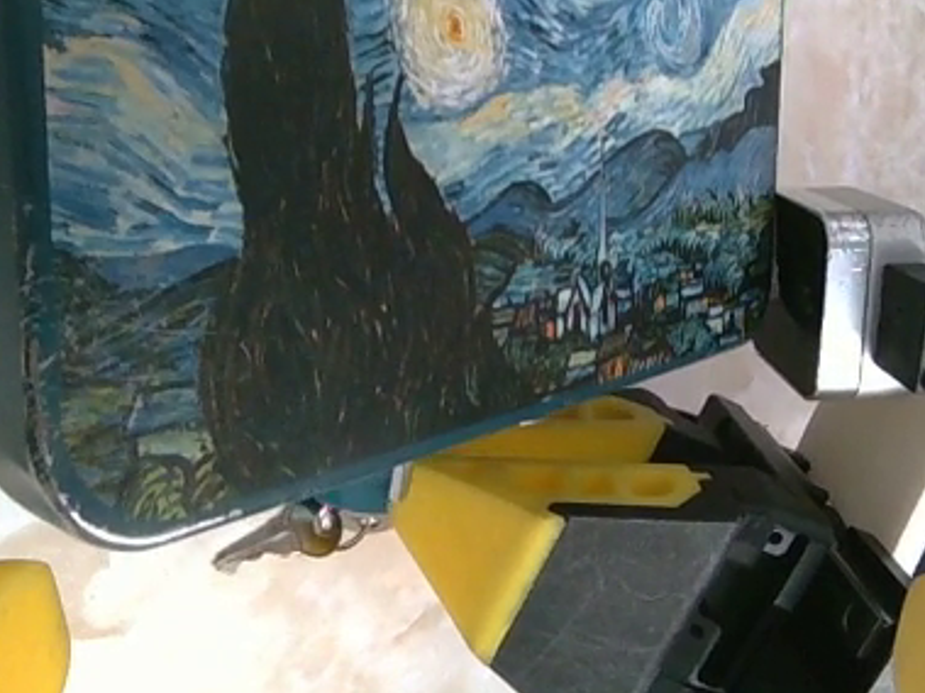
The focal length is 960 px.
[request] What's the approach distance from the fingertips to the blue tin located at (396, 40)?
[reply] 5.8 cm
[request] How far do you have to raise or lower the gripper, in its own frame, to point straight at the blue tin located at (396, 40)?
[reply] up: 4.3 cm
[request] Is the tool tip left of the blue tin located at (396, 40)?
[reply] nope
